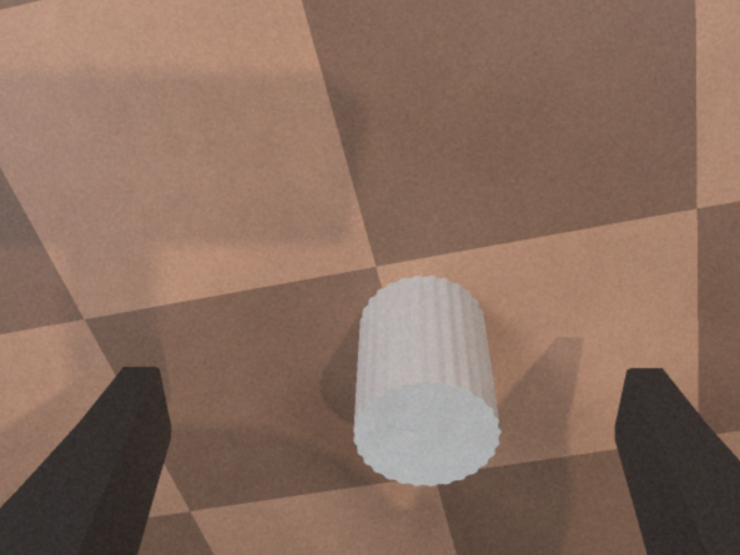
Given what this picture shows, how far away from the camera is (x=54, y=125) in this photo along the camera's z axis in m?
0.126

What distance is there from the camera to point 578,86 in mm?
120

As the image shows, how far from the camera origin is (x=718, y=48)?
11.6cm

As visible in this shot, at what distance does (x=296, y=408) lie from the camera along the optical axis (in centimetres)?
15.8

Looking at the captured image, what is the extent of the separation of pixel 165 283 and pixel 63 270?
1.7 centimetres

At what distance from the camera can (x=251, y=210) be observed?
5.25 inches

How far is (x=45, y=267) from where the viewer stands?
0.462 ft

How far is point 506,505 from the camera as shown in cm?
17.3

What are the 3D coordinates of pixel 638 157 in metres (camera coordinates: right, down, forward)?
(0.042, -0.019, 0.126)

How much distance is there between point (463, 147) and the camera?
126mm

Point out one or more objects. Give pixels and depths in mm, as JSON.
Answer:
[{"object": "cap", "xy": [424, 383], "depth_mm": 118}]

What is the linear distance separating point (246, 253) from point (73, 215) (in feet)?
0.094

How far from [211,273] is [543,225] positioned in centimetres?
5.7

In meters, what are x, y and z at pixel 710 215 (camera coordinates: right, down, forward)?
(0.056, -0.010, 0.131)

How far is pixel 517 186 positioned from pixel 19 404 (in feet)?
0.342
